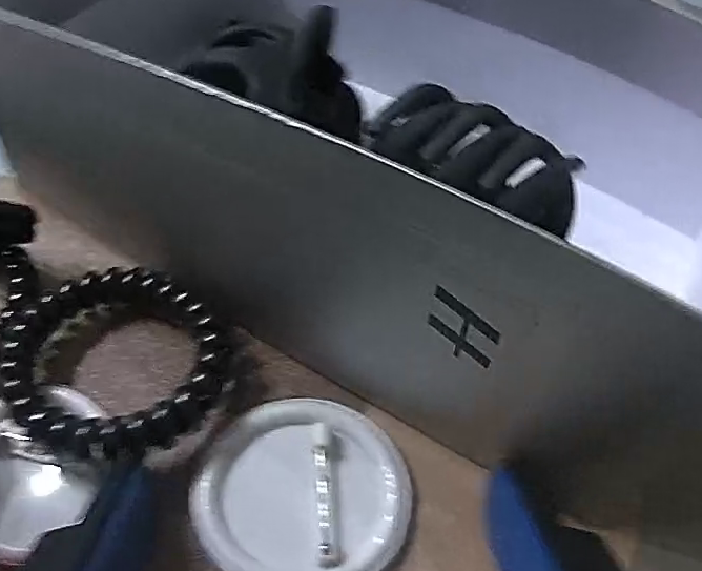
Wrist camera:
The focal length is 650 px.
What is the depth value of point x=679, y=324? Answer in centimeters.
7 centimeters
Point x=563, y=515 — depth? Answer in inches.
5 inches
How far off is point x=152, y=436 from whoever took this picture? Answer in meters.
0.12 meters
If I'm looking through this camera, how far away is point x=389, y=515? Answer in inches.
5 inches
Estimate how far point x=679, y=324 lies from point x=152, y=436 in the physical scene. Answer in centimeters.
9 centimeters
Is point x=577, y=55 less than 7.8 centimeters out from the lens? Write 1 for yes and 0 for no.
0
